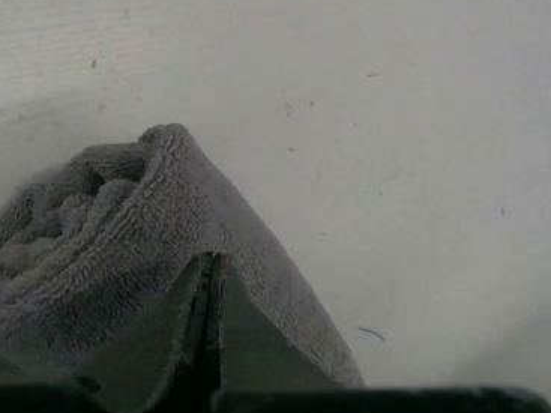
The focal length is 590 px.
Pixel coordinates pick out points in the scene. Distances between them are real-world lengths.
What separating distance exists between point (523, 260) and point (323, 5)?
0.759ft

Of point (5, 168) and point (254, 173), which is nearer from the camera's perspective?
point (5, 168)

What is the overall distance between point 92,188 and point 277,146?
0.111 metres

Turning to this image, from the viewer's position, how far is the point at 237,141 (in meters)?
0.280

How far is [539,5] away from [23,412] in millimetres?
458

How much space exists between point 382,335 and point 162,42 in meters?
0.202

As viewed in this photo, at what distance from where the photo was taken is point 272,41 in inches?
11.33

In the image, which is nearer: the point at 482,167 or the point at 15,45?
the point at 15,45

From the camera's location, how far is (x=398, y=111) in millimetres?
339

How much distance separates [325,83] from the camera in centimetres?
30.8

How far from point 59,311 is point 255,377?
119 millimetres

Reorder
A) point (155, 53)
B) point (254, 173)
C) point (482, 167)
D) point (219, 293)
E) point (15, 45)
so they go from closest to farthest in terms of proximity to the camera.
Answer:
point (219, 293)
point (15, 45)
point (155, 53)
point (254, 173)
point (482, 167)

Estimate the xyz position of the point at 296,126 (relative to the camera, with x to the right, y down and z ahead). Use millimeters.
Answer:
(11, -41, 299)

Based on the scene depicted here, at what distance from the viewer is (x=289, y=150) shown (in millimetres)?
297

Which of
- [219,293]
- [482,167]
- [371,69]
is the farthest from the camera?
[482,167]

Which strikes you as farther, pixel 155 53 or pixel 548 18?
pixel 548 18

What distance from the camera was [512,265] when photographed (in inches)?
16.04

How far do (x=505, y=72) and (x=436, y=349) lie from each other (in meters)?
0.187

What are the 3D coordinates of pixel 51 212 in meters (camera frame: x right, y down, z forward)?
(-0.081, 0.002, 0.209)

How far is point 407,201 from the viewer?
0.347 meters

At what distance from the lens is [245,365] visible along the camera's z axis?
8.0cm

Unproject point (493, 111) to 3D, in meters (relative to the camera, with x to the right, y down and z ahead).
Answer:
(0.143, -0.063, 0.388)

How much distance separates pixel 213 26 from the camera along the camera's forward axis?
0.882ft
